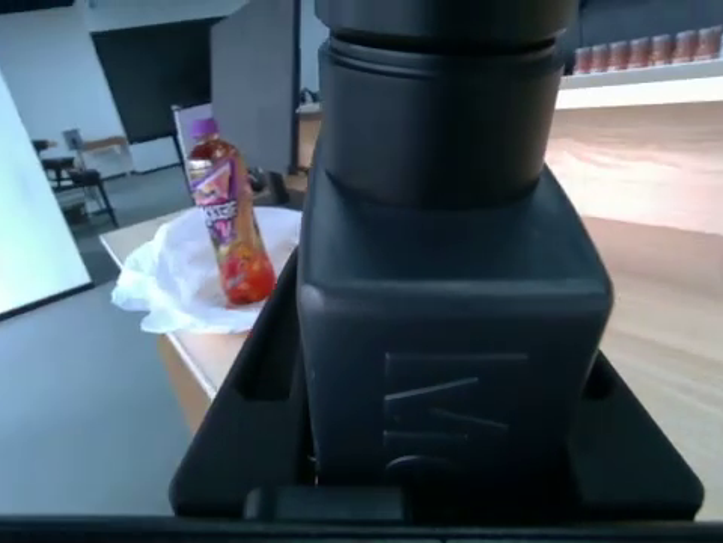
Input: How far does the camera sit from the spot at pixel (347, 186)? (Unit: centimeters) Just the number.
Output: 7.1
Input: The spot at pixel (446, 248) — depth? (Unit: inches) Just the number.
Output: 2.5
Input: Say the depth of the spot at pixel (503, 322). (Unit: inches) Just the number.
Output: 2.3
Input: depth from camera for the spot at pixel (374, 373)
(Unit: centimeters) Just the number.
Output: 6.2
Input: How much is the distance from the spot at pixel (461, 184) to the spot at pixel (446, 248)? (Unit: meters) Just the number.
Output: 0.010
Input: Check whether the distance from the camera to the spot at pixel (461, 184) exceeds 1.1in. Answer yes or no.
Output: Yes.
